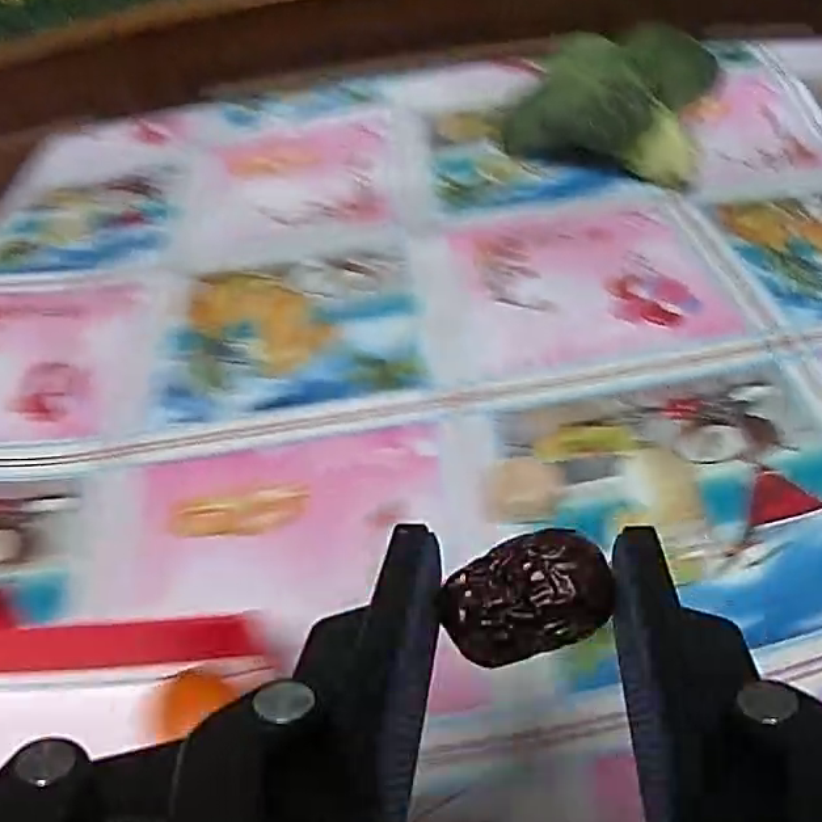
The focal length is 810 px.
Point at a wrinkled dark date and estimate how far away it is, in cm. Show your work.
Position in the image: (536, 591)
Opposite edges: (507, 541), (543, 652)
Span in the image = √((543 - 507)² + (652 - 541)²) = 117 px
Physical span ≈ 1.8 cm
Distance = focal length · physical span / span in the image = 810 · 1.8 / 117 = 12.5 cm
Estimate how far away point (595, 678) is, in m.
0.224
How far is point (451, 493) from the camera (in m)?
0.285
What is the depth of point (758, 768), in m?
0.070
